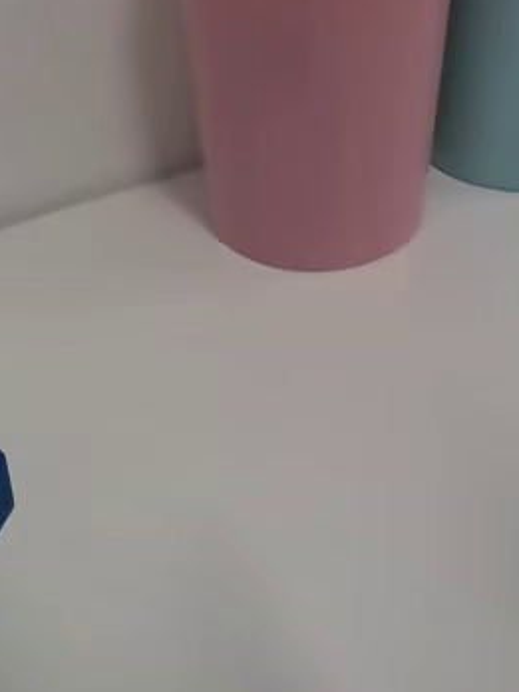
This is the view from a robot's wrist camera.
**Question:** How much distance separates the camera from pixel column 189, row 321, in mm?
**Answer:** 463mm

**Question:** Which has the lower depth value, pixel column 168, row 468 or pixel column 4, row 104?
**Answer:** pixel column 168, row 468

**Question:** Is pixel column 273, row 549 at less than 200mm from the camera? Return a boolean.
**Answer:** false

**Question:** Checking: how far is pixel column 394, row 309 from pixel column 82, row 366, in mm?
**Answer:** 181mm

